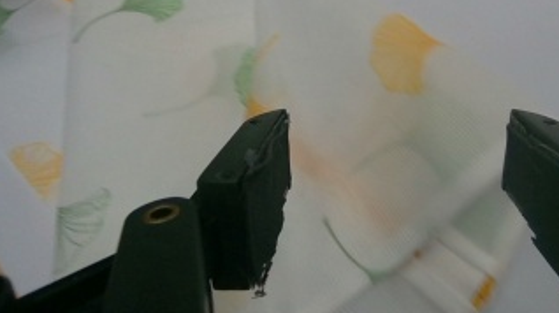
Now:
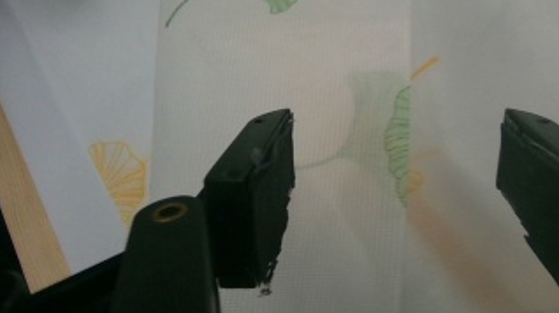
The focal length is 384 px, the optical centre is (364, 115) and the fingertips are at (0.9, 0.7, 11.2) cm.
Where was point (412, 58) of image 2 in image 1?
[257, 34]
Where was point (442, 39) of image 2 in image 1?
[278, 20]
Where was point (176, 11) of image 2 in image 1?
[83, 31]
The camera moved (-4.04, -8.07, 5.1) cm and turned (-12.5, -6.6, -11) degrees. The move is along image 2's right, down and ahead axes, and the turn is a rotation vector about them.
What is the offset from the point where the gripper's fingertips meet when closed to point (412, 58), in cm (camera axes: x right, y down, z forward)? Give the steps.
Same point in image 1: (257, 34)
Lens distortion: small
Corrected for the turn = (257, 34) rotated by (12.5, 6.6, 11) degrees = (323, -72)
Parallax in y = -72 - 58 = -130 px
Pixels from centre = -72 - 115 = -187 px
Depth = (focal length · move down - pixels from centre · move ahead) / parallax = (384 · (-8.07) - (-187) · 5.1) / (-130) = (-3098.88 - (-953.7)) / (-130) = -2145.18 / (-130) = 16.5 cm
Right of the camera = (x - centre x) · depth / focal length = (412 - 364) · 16.5 / 384 = 2.1 cm
Down from the camera = (y - centre y) · depth / focal length = (58 - 115) · 16.5 / 384 = -2.4 cm
Offset = (right, down, depth) - fingertips = (2.1, -2.4, 16.5) - (0.9, 0.7, 11.2) = (1.2, -3.1, 5.3) cm
Would closing now pinch that exact spot? no
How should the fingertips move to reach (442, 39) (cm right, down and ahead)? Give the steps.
Same point in image 1: (278, 20)
Lens distortion: small
Corrected for the turn = (278, 20) rotated by (12.5, 6.6, 11) degrees = (347, -85)
Parallax in y = -85 - 39 = -124 px
Pixels from centre = -85 - 115 = -200 px
Depth = (focal length · move down - pixels from centre · move ahead) / parallax = (384 · (-8.07) - (-200) · 5.1) / (-124) = (-3098.88 - (-1020)) / (-124) = -2078.88 / (-124) = 16.8 cm
Right of the camera = (x - centre x) · depth / focal length = (442 - 364) · 16.8 / 384 = 3.4 cm
Down from the camera = (y - centre y) · depth / focal length = (39 - 115) · 16.8 / 384 = -3.3 cm
Offset = (right, down, depth) - fingertips = (3.4, -3.3, 16.8) - (0.9, 0.7, 11.2) = (2.5, -4.0, 5.6) cm
Would closing now pinch that exact spot? no
